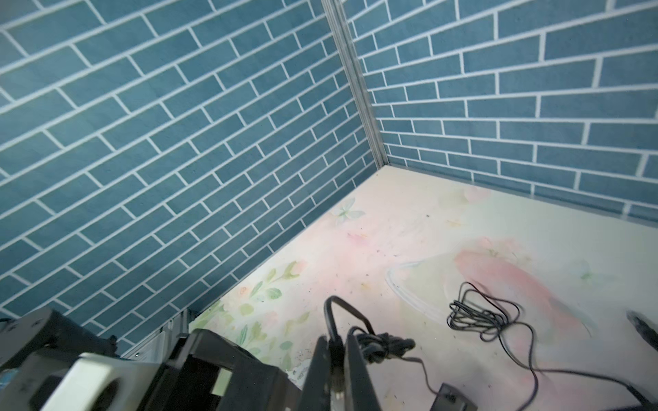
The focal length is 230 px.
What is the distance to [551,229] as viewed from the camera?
0.382m

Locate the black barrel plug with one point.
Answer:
(334, 359)

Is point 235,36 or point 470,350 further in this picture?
point 235,36

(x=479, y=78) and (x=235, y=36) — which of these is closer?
(x=479, y=78)

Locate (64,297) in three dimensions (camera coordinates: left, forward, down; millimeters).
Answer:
(587, 501, 165)

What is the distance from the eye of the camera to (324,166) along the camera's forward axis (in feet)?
2.384

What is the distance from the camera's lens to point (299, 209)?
2.386 ft

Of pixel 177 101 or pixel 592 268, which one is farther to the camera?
pixel 177 101

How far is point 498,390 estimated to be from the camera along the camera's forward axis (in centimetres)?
26.9

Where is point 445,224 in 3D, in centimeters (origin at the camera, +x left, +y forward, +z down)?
(-23.0, 48.2, 1.7)

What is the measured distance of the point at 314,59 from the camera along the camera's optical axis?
615mm

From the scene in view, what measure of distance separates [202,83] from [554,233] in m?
0.726

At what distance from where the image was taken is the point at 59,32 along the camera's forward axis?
0.391 meters

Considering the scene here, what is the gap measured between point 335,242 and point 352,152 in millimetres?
319

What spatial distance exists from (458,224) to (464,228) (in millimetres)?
17

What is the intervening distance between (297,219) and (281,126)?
0.261 m

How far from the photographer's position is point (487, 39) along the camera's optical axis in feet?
1.255

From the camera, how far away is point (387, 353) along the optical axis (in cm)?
13.8
